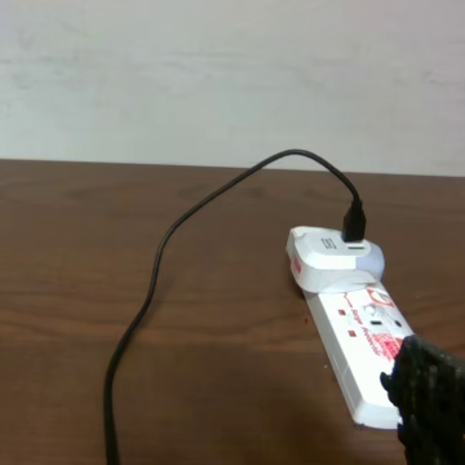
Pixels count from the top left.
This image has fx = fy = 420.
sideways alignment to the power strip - right by 13.6 cm
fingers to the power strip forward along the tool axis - 17.6 cm
